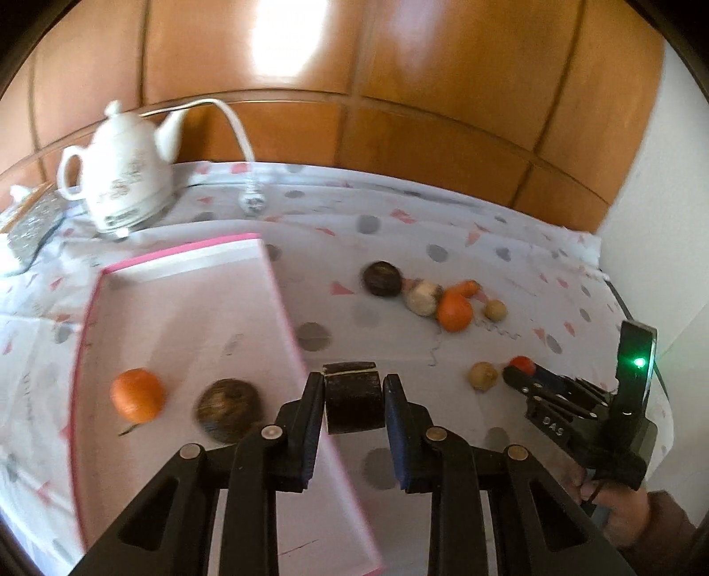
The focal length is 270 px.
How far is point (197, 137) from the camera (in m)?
0.343
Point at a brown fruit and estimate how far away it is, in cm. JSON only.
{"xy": [228, 410], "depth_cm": 14.3}
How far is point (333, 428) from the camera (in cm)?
11.1
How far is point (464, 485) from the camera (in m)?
0.053
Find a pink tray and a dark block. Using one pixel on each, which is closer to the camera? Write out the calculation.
Pink tray: at (186, 284), depth ~ 23.2 cm
Dark block: at (353, 401), depth ~ 11.0 cm
Comparison: 11.0 < 23.2
Closer: dark block
